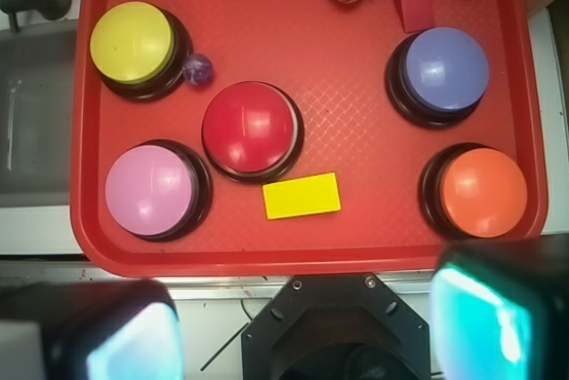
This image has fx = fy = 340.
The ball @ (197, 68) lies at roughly 27.6 centimetres from the camera.
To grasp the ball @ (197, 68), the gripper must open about 2.6 centimetres.
